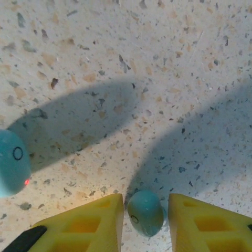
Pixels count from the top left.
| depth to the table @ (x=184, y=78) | 0.09 meters |
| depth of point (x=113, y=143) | 0.09 meters |
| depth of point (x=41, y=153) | 0.08 meters |
